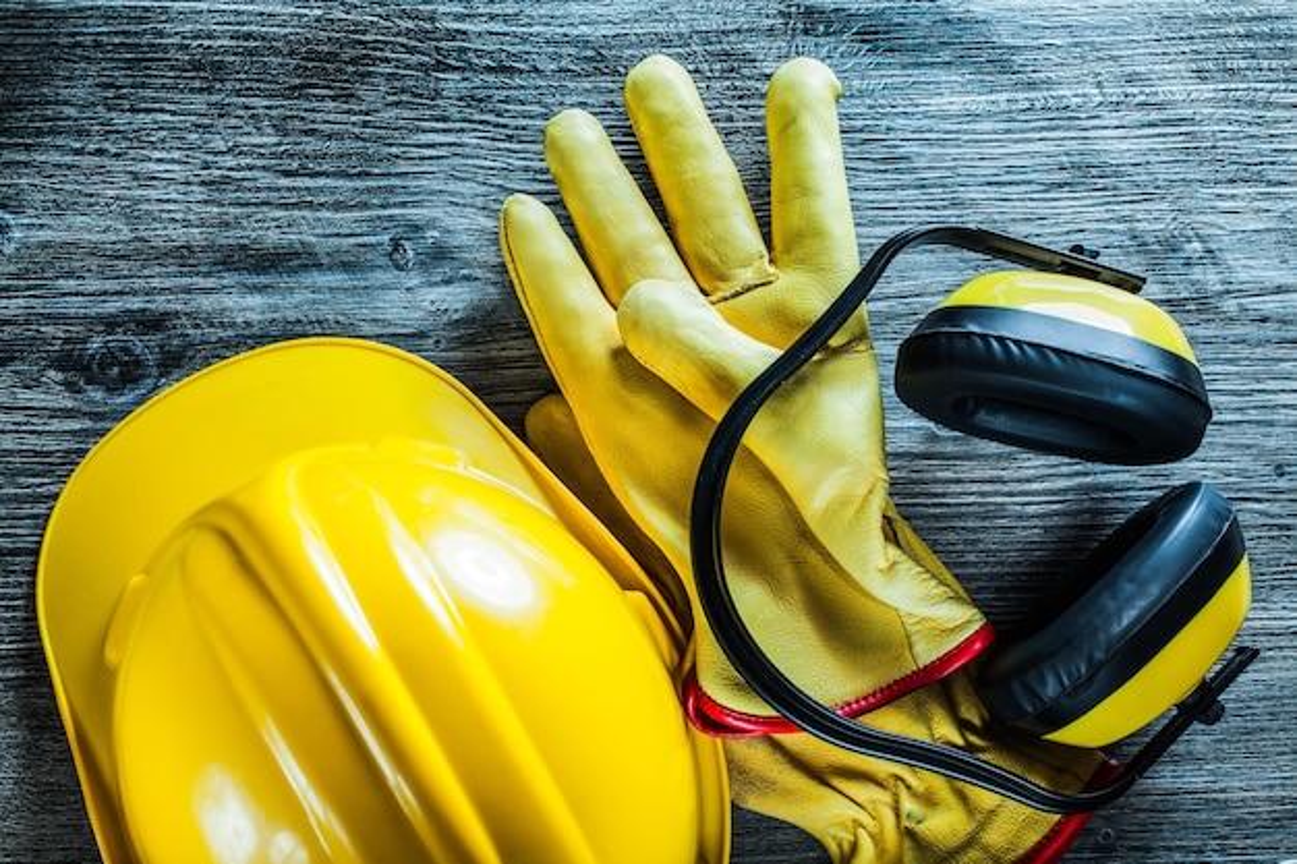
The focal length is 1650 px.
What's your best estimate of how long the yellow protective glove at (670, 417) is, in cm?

24

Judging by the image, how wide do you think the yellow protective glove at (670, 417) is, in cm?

11

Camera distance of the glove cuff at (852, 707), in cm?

59

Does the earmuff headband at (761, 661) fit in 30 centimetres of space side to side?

yes

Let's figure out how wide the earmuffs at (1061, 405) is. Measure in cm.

17

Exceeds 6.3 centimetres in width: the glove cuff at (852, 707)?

yes

